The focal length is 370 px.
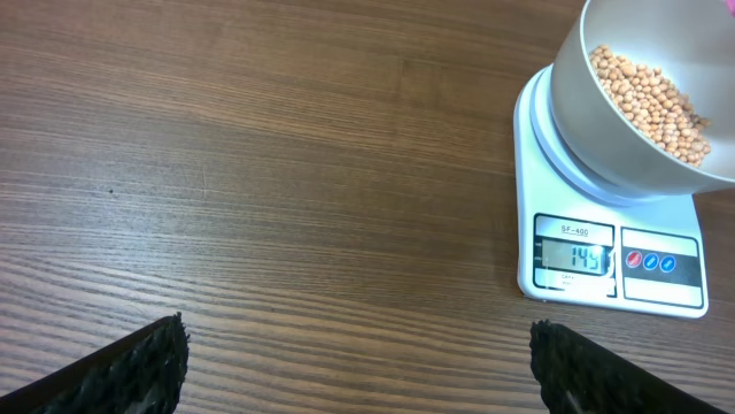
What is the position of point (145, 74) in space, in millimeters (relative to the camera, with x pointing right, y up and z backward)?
(-179, 107, -296)

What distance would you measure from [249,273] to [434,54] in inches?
10.01

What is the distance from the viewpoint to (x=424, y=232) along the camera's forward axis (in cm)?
28.4

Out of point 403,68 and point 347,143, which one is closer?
point 347,143

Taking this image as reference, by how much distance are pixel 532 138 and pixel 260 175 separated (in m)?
0.218

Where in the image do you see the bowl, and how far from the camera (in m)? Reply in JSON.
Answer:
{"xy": [621, 137], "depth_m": 0.222}

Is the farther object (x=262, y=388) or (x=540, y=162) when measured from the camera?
(x=540, y=162)

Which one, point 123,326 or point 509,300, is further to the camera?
point 509,300

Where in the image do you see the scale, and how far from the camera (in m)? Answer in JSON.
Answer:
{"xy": [616, 230], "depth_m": 0.285}

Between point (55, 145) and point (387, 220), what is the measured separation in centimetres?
24.6

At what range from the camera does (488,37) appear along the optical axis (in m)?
0.367

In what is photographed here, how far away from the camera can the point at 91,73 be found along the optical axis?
0.948 feet

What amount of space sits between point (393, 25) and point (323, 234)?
0.709ft

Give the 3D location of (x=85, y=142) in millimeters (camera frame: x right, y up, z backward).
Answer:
(-207, 48, -269)

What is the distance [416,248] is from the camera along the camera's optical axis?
0.914 ft

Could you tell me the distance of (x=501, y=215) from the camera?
299 mm

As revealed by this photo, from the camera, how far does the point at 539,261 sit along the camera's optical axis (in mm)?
270

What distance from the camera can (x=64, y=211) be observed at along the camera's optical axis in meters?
0.250

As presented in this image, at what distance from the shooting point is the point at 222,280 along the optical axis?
250 mm
